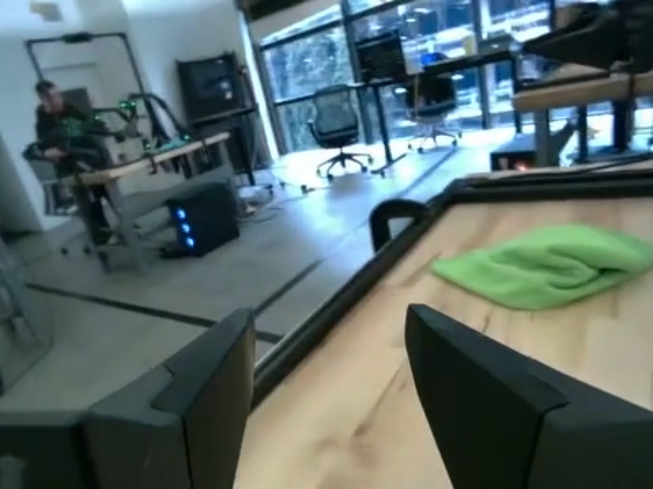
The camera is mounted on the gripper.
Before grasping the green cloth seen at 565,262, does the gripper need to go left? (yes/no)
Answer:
no
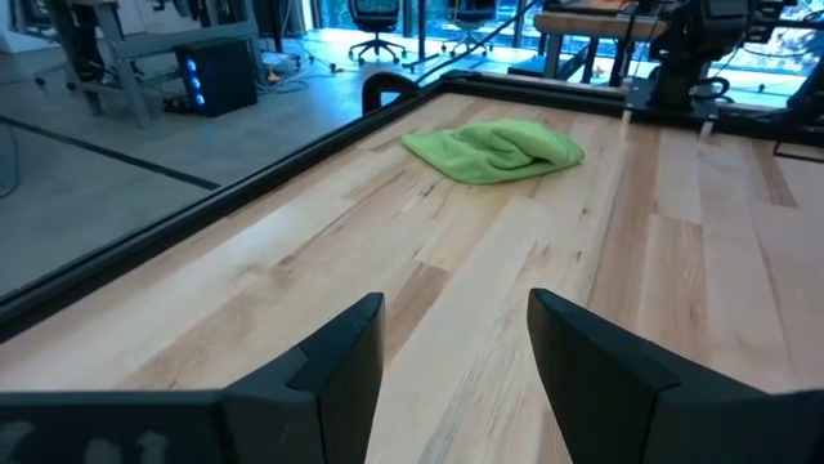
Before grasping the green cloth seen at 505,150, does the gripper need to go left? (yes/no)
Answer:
no
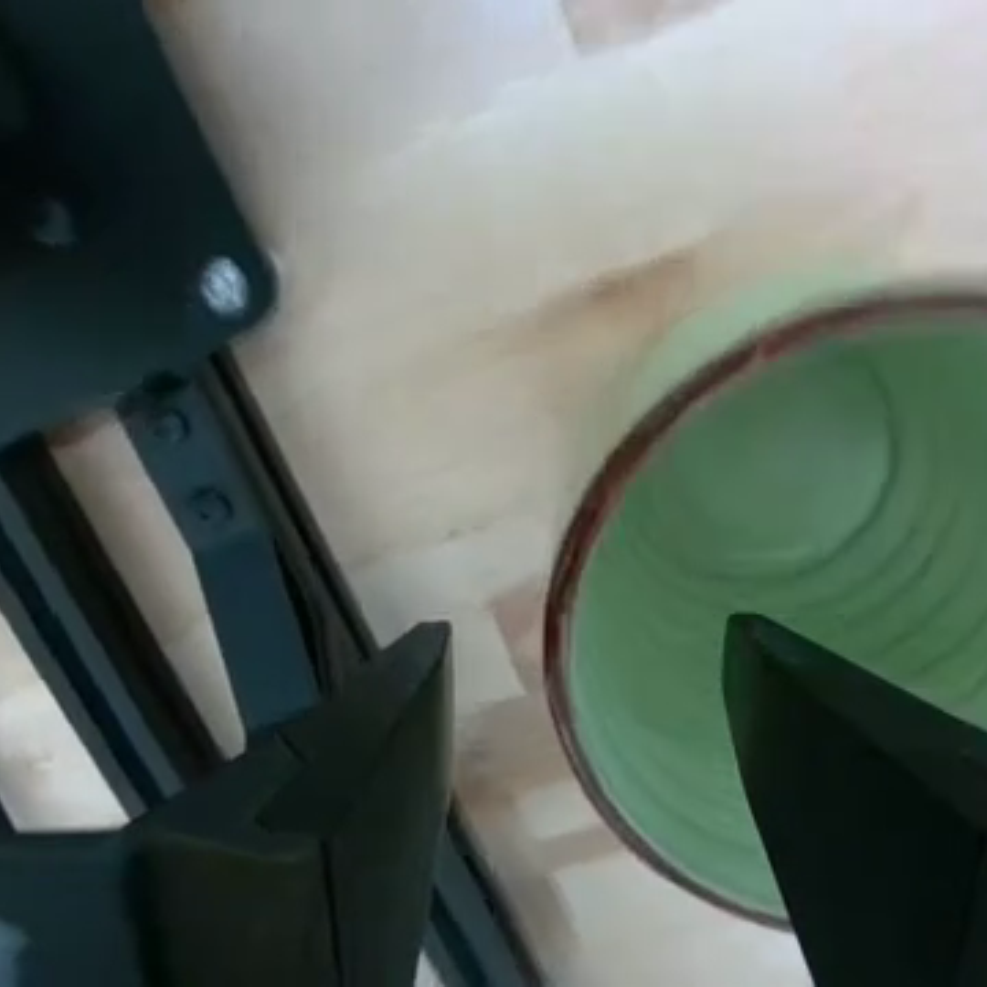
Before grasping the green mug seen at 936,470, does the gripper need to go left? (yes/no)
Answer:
no
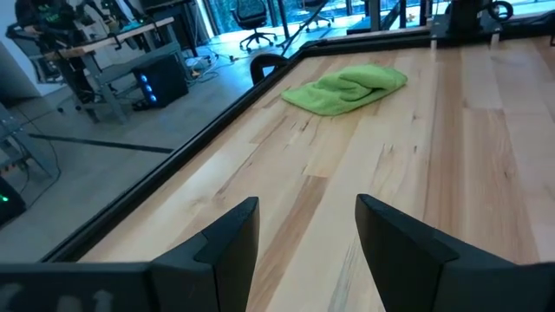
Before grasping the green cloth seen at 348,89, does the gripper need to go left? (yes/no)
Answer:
no
